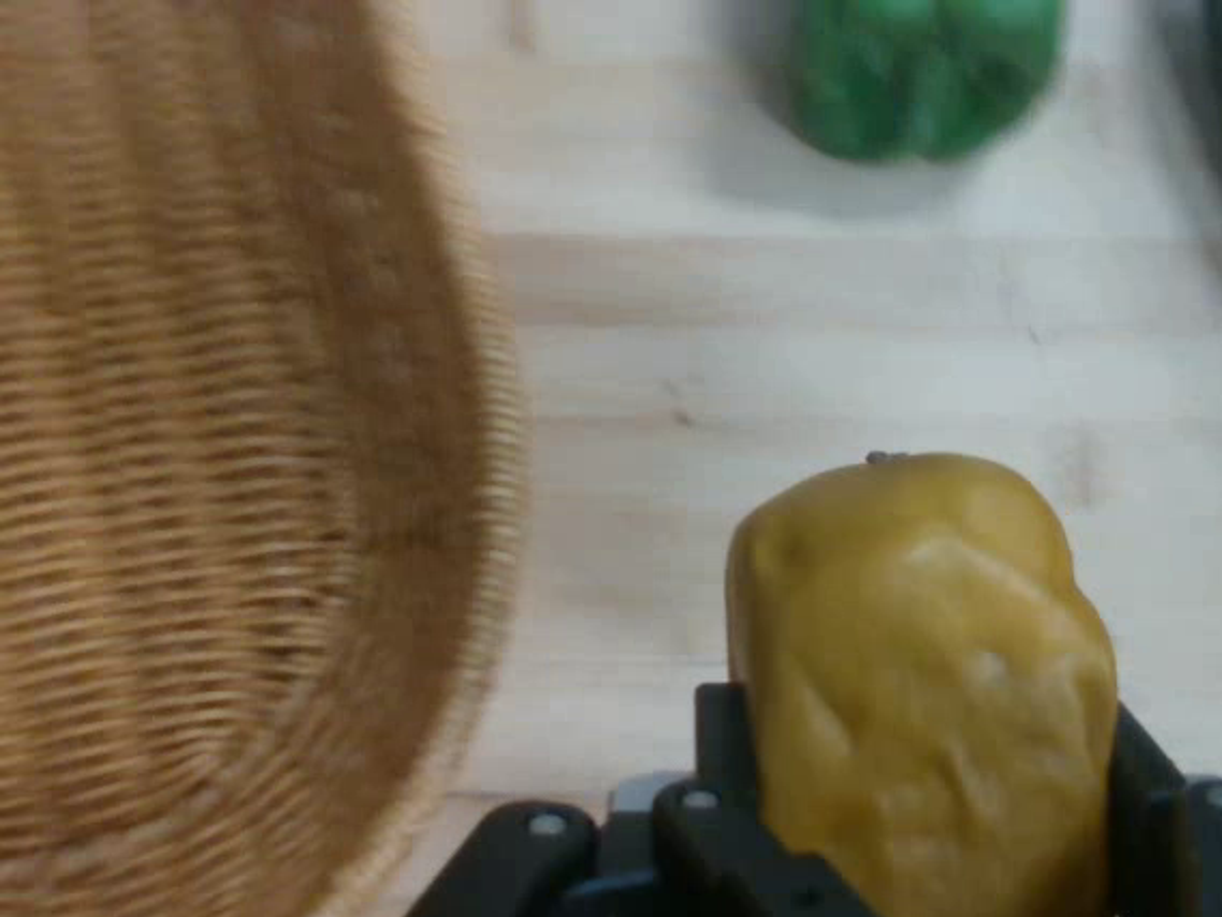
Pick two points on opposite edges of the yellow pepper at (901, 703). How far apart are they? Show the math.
Physical size: about 4.3 cm
Edge pixels: (748, 703), (1117, 703)
Size in the image = 1117 - 748 = 369 px
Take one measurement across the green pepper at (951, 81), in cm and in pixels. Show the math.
Physical size: about 6.8 cm
Edge pixels: (787, 81), (1051, 81)
Size in the image = 1051 - 787 = 264 px
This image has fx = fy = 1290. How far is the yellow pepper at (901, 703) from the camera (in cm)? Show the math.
Distance from the camera = focal length * physical size / size in the image = 1290 * 4.3 / 369 = 15.0 cm
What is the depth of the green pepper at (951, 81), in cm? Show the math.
Distance from the camera = focal length * physical size / size in the image = 1290 * 6.8 / 264 = 33.2 cm
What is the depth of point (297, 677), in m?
0.311
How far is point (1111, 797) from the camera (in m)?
0.150
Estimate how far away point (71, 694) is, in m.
0.310
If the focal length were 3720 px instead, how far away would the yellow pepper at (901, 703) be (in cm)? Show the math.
Distance from the camera = focal length * physical size / size in the image = 3720 * 4.3 / 369 = 43.3 cm
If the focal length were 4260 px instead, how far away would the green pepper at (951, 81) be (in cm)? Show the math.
Distance from the camera = focal length * physical size / size in the image = 4260 * 6.8 / 264 = 109.7 cm
